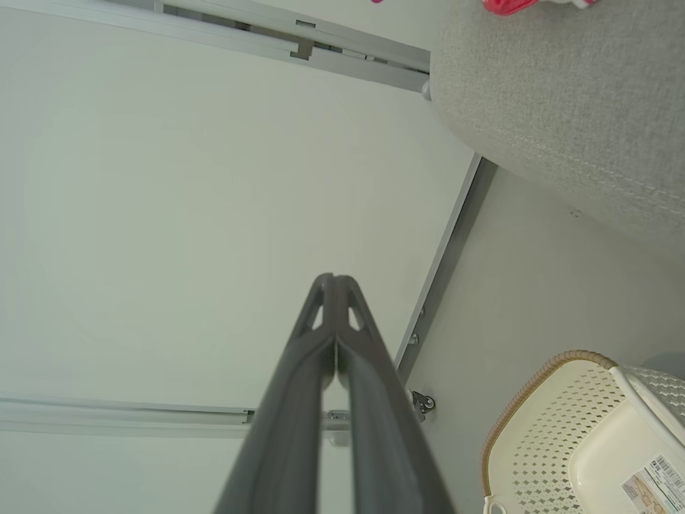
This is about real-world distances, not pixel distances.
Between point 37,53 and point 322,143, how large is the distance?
54.3cm

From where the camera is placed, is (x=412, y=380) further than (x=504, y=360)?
Yes

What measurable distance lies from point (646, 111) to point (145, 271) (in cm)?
88.9

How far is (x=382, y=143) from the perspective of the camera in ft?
2.450

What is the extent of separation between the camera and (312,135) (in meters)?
0.719

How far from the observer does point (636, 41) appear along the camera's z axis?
6.65 inches

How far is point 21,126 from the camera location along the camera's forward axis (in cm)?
61.8

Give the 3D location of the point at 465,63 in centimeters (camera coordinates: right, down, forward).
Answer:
(11.6, -18.3, 33.3)

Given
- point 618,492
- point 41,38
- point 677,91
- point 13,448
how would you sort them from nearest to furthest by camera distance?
point 677,91
point 618,492
point 41,38
point 13,448

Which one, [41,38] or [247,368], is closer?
[41,38]

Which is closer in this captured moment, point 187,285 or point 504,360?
point 504,360

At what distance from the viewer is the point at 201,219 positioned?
2.513 ft

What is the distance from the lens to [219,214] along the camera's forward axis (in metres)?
0.766

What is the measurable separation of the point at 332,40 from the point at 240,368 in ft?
2.780

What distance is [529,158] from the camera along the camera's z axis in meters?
0.279

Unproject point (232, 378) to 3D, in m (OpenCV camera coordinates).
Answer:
(-0.320, 0.354, 1.000)

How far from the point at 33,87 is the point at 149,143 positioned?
0.219 metres

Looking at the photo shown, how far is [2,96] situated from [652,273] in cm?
110.2

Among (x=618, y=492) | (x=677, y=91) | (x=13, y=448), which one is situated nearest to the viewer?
(x=677, y=91)

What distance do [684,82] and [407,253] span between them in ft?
2.433

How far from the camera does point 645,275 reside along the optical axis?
485 millimetres

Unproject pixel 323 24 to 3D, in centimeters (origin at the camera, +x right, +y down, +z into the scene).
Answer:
(-3.5, -42.4, 62.8)

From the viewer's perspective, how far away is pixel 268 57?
64.0cm
